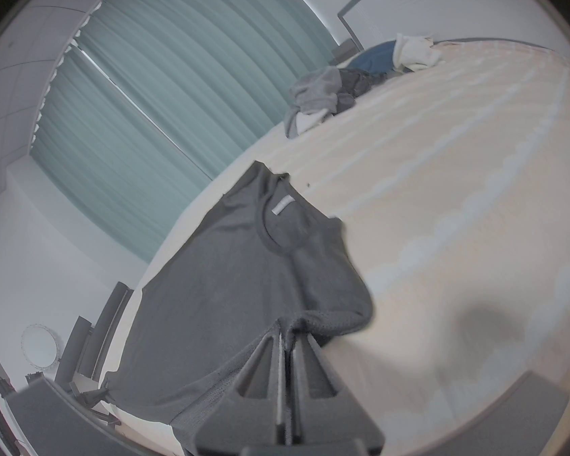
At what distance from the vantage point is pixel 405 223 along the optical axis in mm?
111

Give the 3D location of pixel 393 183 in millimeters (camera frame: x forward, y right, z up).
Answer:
(142, 98, 41)

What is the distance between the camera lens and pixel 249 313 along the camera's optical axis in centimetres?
14.2

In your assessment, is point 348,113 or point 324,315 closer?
point 324,315

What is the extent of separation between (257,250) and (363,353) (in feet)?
0.486

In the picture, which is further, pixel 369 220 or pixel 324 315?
pixel 369 220

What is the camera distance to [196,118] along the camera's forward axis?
4.308 ft

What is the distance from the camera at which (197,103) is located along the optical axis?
1.240m

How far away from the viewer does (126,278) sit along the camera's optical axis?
67.45 inches

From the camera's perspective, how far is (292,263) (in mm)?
145

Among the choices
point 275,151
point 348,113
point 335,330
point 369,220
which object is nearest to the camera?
point 335,330

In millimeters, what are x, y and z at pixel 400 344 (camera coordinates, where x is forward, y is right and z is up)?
(68, 59, -58)

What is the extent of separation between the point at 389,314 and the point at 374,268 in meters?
0.032

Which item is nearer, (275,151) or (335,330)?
(335,330)

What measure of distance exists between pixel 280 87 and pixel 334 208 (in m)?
1.628

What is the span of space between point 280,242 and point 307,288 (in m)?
0.067

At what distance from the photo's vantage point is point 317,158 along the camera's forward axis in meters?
0.276

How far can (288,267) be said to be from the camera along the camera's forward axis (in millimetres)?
144

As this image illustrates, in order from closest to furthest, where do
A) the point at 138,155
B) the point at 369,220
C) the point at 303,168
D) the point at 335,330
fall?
the point at 335,330
the point at 369,220
the point at 303,168
the point at 138,155

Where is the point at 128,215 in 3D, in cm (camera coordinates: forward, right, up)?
(167.0, -187.4, 18.3)

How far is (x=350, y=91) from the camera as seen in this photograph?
0.415 m

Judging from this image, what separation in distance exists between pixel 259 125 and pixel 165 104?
0.885 meters

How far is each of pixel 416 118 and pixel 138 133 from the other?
6.672 feet
